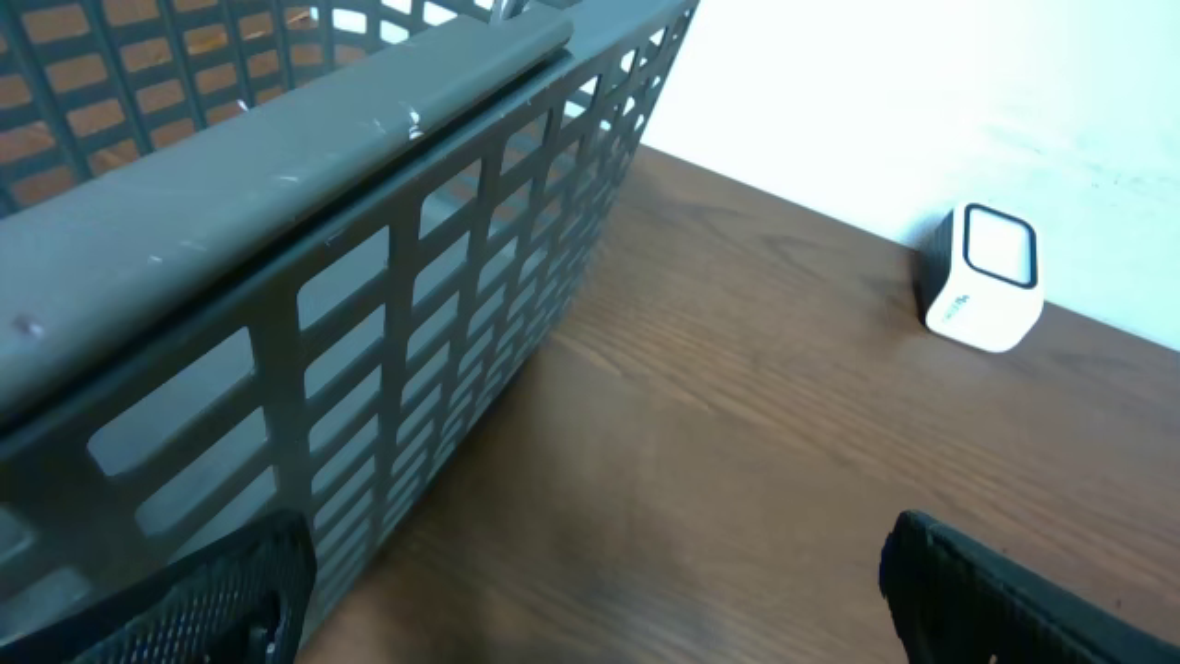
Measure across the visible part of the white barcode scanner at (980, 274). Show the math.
Physical size ~ 13.4 cm
Opposite edges: (980, 205), (980, 347)
Apparent size = 347 - 205 = 142 px
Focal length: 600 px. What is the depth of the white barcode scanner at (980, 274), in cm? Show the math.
Distance from the camera = focal length * physical size / apparent size = 600 * 13.4 / 142 = 56.6 cm
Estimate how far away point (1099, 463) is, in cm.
48.8
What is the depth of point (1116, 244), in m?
0.593
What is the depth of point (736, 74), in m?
0.601
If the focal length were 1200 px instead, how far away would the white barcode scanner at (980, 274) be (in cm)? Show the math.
Distance from the camera = focal length * physical size / apparent size = 1200 * 13.4 / 142 = 113.2 cm
